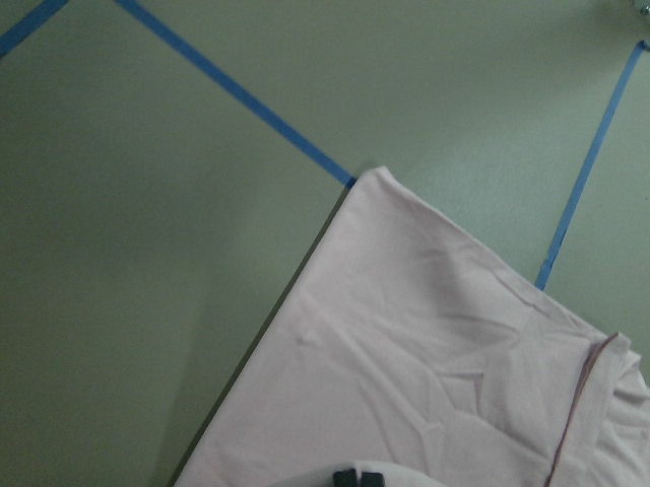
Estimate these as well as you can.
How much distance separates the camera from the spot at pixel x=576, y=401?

Approximately 0.375 m.

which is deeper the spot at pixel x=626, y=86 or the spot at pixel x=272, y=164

The spot at pixel x=626, y=86, by depth.

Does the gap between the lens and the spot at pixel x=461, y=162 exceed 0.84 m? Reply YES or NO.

NO

